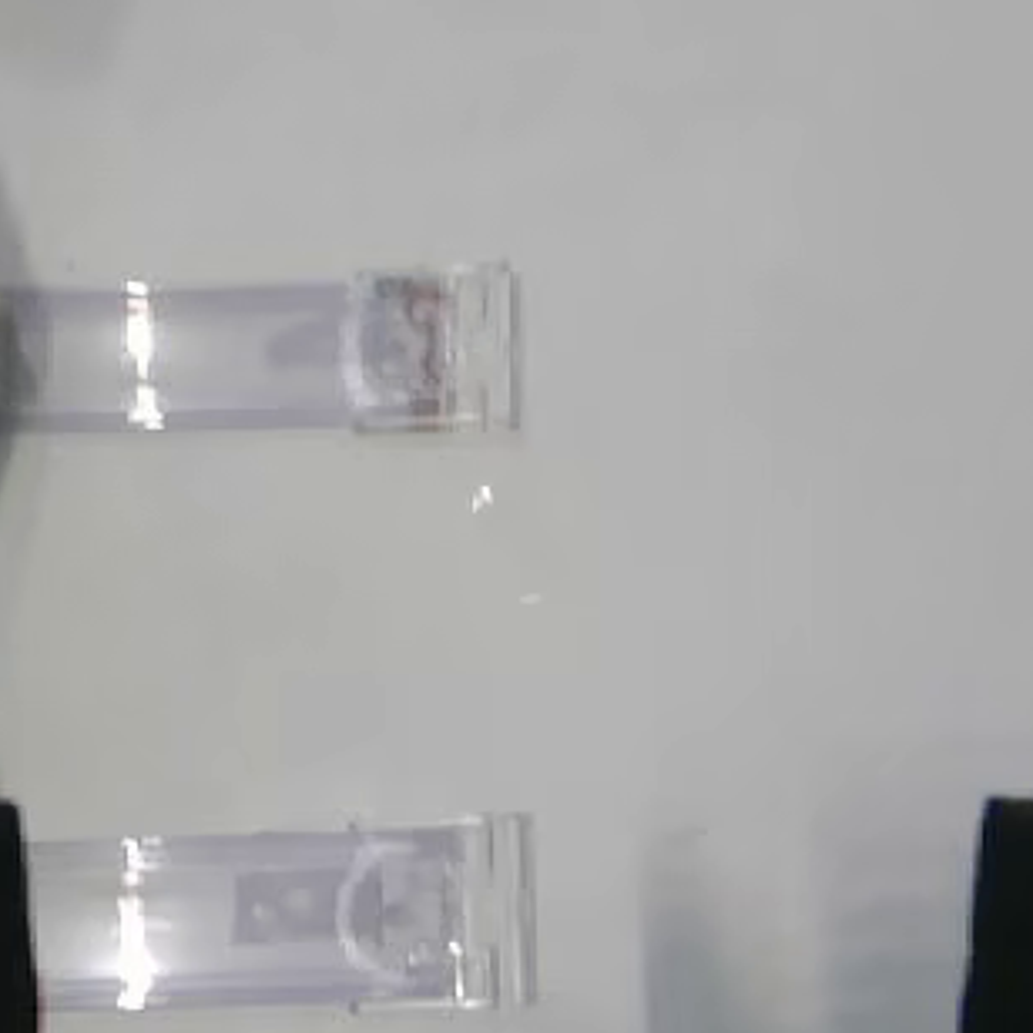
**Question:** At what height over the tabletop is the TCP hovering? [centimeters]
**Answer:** Around 22.6 centimetres.

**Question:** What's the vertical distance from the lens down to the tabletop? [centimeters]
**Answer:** Around 35.1 centimetres.

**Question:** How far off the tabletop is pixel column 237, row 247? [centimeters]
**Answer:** Around 0.0 centimetres.

